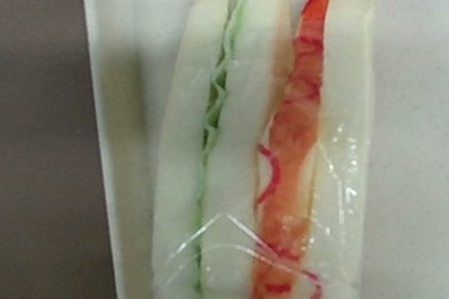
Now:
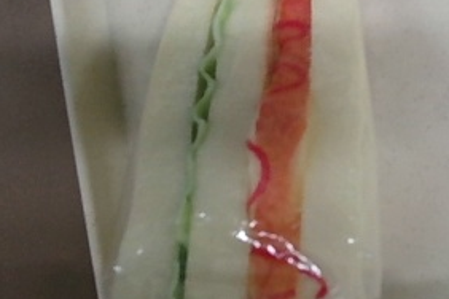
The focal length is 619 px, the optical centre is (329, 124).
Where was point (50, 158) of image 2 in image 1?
[74, 153]
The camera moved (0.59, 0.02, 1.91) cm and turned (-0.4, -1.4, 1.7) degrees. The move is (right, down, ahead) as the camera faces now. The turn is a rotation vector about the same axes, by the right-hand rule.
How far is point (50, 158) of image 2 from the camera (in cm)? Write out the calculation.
In image 1: (74, 153)
Lens distortion: small
With the camera's turn undone = (74, 153) rotated by (0.4, 1.4, -1.7) degrees = (92, 156)
Shift in x = 92 − 50 = 42 px
Pixels from centre = 92 − 329 = -237 px
Depth = (focal length × move right − pixels from centre × move ahead) / shift = (619 × 0.59 − (-237) × 1.91) / 42 = (365.21 − (-452.67)) / 42 = 817.88 / 42 = 19.5 cm
